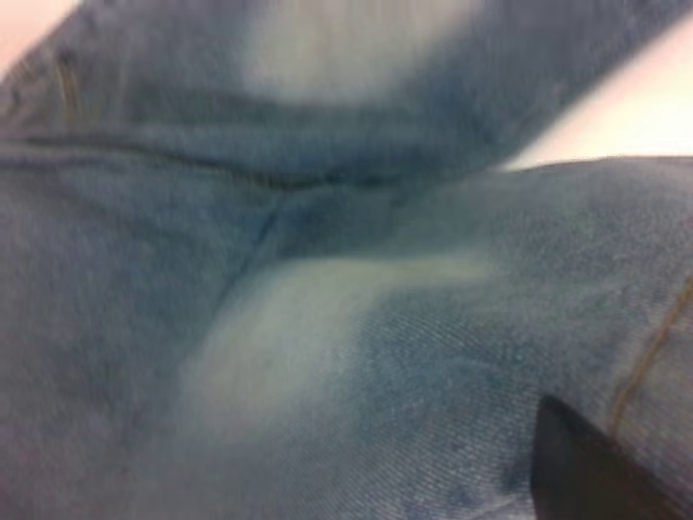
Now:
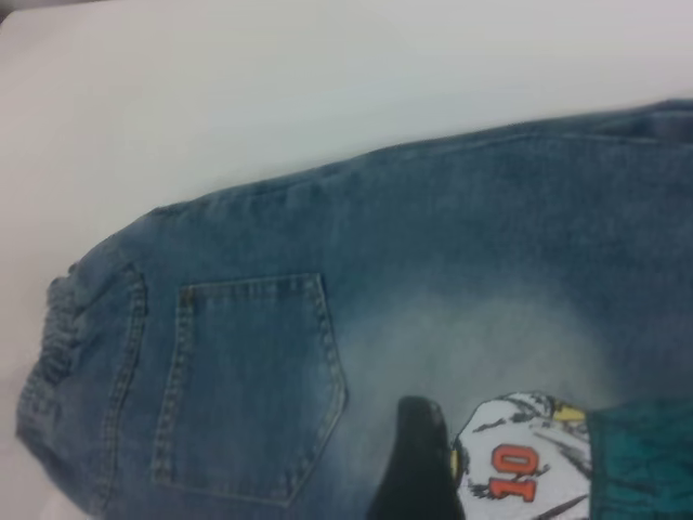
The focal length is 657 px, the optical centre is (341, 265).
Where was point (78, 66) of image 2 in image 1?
out of view
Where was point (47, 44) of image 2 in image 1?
out of view
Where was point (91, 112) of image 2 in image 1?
out of view
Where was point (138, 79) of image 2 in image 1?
out of view
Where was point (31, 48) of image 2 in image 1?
out of view
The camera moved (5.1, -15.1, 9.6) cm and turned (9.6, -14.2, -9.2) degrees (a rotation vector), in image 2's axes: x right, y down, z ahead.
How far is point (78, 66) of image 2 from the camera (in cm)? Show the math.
In image 1: out of view, so can't triangulate
Depth by eye ≈ 56.6 cm
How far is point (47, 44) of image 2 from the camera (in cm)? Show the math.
In image 1: out of view, so can't triangulate
Depth by eye ≈ 60.8 cm
